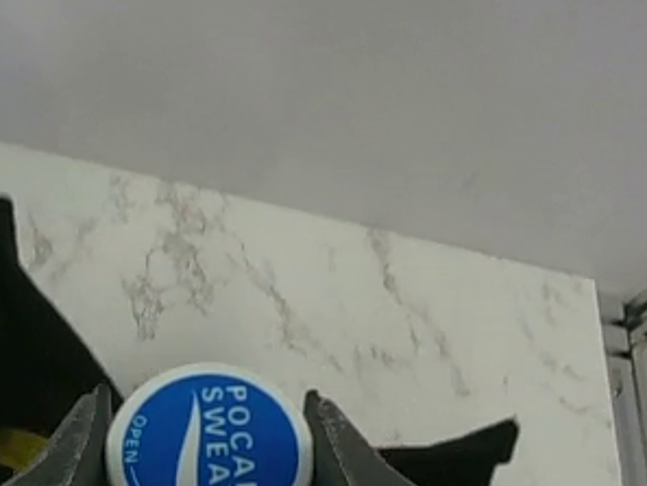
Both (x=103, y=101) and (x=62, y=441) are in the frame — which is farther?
(x=103, y=101)

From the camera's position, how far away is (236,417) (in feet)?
0.385

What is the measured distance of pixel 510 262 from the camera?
72.6 cm

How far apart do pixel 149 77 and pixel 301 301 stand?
19.6 cm

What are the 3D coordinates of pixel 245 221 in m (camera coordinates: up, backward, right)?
(0.016, -0.656, -0.061)

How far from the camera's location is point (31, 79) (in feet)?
1.850

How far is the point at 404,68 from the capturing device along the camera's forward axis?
1.812 feet

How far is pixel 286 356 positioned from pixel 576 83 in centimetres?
26.0

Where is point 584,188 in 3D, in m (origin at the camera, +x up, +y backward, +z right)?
(0.038, -0.648, 0.188)

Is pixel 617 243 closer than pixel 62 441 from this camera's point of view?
No

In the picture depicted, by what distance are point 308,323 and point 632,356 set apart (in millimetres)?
304

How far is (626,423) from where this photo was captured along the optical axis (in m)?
0.713

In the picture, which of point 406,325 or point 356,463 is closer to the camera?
point 356,463

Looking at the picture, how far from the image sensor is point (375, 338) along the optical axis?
0.640 metres

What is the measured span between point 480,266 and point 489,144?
0.445 feet

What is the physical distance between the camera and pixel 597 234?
0.695 m

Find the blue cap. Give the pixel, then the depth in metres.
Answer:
[210, 447], 0.114 metres

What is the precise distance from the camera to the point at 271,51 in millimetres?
541
